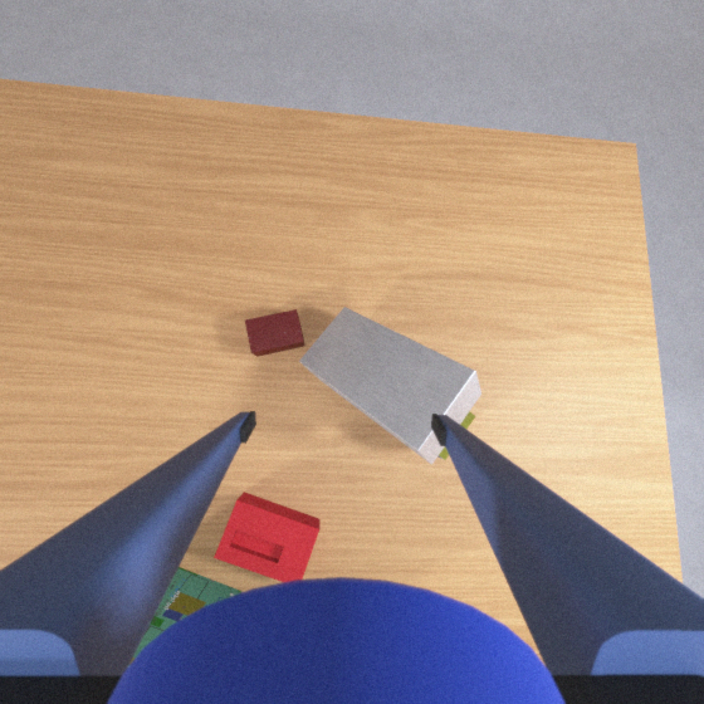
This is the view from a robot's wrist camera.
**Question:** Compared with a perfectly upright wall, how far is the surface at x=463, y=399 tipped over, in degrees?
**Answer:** 38 deg.

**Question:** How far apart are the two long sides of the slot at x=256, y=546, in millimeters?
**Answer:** 16 millimeters.

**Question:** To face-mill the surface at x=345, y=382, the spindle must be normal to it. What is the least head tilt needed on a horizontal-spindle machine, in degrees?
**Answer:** 53 deg.

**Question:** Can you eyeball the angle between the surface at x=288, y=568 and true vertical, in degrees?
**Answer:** 90 deg.

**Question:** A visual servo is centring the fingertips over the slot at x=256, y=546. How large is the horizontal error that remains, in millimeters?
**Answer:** 153 millimeters.

